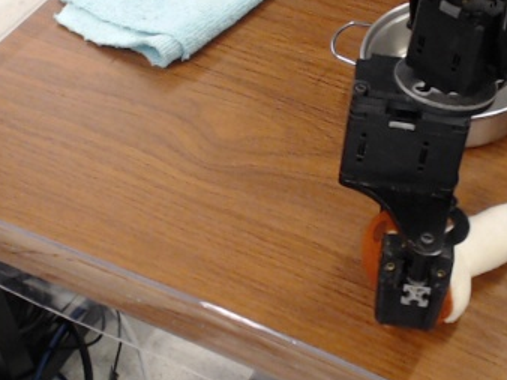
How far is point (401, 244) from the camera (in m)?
0.359
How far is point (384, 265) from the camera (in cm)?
35.9
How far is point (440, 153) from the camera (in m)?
0.354
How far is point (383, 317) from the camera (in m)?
0.388
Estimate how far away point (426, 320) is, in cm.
38.0
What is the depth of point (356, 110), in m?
0.345
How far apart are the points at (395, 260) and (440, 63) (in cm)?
7.9
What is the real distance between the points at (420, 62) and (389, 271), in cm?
8.3
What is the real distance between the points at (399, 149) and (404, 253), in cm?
4.0
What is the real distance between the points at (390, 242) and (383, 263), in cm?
0.9
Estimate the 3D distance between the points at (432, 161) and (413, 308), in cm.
6.8
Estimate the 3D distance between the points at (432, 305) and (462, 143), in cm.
7.0
